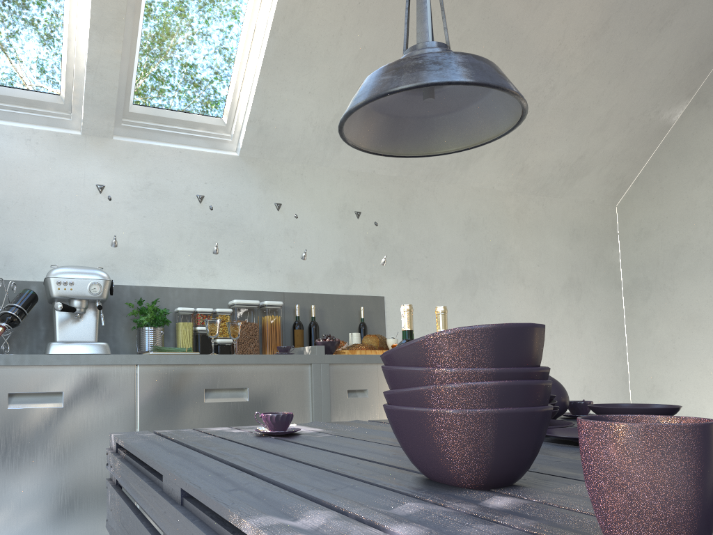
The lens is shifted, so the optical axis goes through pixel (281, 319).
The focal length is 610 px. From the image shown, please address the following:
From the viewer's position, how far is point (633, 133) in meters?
4.79

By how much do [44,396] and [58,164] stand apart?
141 centimetres

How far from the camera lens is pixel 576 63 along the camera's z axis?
4.20 metres

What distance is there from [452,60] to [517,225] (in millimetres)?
3898

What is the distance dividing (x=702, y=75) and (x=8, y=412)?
5294 millimetres

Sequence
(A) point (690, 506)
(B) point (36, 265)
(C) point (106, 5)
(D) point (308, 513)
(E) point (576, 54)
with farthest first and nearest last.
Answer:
(E) point (576, 54), (B) point (36, 265), (C) point (106, 5), (D) point (308, 513), (A) point (690, 506)

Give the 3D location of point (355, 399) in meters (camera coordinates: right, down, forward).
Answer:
(0.42, 0.46, 3.51)

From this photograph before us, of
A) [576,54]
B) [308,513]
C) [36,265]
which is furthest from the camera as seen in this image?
[576,54]

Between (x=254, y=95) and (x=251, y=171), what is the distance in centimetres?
49

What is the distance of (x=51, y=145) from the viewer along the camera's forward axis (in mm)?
3509

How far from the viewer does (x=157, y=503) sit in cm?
101

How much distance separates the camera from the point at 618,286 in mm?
5218

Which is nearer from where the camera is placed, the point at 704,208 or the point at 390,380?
the point at 390,380

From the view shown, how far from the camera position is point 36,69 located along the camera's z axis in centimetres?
344

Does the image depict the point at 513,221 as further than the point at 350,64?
Yes

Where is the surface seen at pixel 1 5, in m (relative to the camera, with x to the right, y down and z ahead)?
(-1.45, -1.64, 3.18)

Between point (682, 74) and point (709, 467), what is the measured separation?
524cm

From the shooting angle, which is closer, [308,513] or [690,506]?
[690,506]

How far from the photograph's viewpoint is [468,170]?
457 cm

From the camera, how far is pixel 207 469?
977mm

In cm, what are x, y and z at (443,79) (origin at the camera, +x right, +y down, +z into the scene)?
(33, -48, 122)

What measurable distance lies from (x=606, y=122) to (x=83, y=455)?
441 centimetres

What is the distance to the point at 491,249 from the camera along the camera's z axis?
471 centimetres
